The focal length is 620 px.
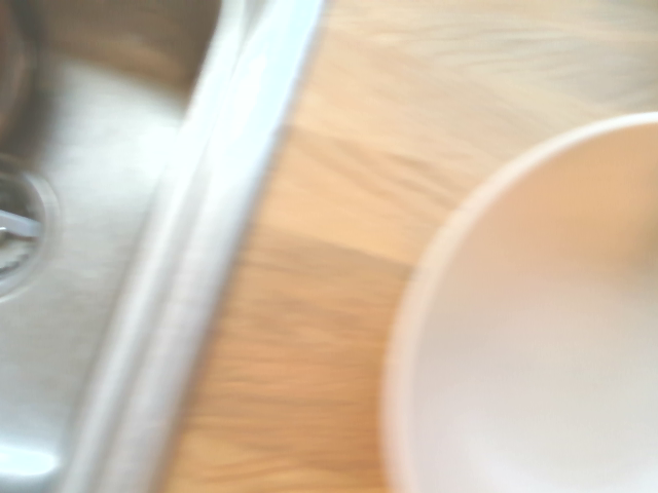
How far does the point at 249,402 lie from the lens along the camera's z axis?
306 mm

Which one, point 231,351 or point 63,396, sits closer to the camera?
point 231,351

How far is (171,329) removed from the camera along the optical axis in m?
0.29

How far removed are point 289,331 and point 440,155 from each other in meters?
0.12

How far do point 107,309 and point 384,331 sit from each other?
266 mm

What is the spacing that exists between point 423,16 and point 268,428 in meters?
0.23

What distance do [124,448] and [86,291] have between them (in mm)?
230

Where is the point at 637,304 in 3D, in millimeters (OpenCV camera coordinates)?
(142, 30, 291)

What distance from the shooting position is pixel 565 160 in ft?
0.75

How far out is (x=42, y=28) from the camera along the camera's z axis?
49.0cm

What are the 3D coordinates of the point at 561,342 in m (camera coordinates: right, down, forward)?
(0.106, 0.047, 0.289)

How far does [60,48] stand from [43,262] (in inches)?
6.70

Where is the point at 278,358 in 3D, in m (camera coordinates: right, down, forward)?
(-0.026, 0.059, 0.309)

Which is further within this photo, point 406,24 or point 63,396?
point 63,396

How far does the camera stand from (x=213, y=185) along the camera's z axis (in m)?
0.31

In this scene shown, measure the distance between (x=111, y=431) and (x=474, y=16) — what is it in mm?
274

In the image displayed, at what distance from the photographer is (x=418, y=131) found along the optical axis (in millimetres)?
326

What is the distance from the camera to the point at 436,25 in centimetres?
33.3

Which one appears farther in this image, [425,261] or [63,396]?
[63,396]

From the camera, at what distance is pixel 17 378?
1.572 feet

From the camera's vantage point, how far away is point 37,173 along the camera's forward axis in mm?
496
